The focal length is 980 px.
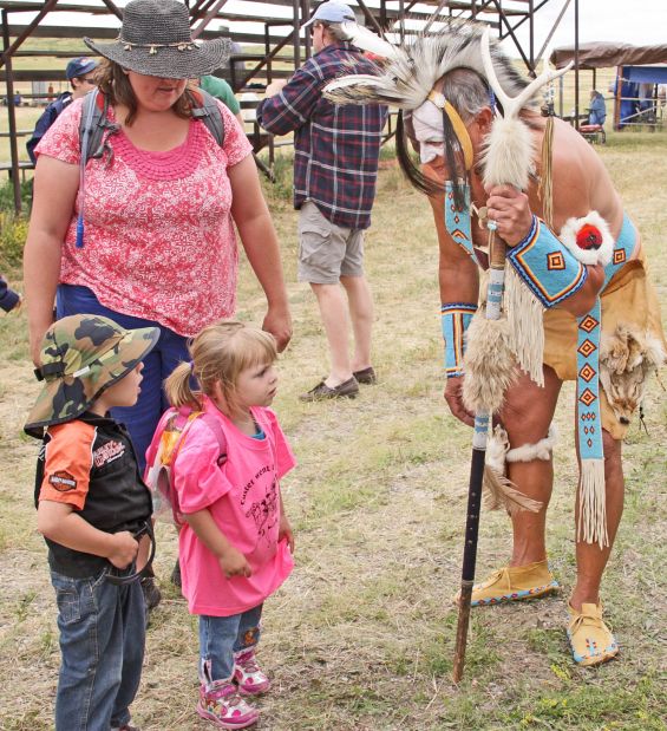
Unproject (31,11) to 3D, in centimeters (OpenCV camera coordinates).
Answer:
(-306, -358, 988)

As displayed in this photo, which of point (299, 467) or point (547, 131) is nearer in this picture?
point (547, 131)

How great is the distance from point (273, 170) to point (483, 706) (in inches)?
418

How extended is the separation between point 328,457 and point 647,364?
2165 millimetres

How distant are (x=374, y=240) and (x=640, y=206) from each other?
155 inches

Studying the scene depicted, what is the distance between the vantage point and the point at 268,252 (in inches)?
128

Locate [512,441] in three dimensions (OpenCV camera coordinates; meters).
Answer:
(0.58, 0.24, 3.15)

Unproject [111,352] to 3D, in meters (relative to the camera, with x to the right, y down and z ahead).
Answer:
(-0.51, -0.03, 2.26)

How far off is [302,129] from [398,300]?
8.74 ft

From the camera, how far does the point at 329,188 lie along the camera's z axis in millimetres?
5508

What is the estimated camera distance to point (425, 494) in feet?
14.0

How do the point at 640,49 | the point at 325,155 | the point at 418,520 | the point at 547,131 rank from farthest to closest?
the point at 640,49
the point at 325,155
the point at 418,520
the point at 547,131

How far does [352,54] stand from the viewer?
5430 millimetres

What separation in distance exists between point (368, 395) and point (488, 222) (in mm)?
3238

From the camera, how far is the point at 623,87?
27344 mm

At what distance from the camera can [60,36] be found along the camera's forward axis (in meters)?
10.9

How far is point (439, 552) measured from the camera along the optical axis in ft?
12.2

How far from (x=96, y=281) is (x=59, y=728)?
4.20ft

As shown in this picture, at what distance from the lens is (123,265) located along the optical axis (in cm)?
293

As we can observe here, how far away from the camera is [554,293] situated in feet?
8.50

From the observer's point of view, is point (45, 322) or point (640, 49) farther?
point (640, 49)

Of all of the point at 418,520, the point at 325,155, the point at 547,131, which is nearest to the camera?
the point at 547,131

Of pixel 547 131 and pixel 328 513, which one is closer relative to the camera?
pixel 547 131
